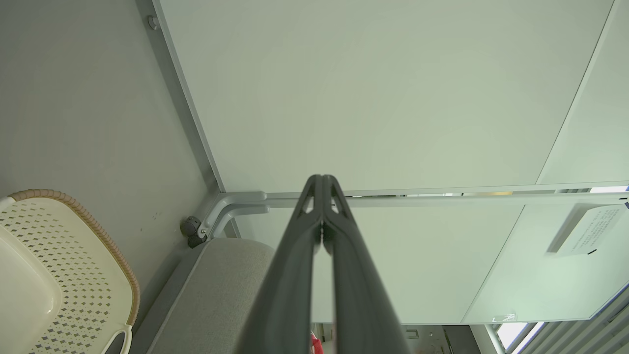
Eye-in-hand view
- What distance is the point at column 99, row 313 from the camera at? [cm] A rough figure will do. Say it as you would aloud.
- forty centimetres
- camera distance: the point at column 427, row 168 less than the point at column 86, row 42?
- nope
- Is it more than 30 centimetres from the camera to the point at column 398, row 116?
- yep
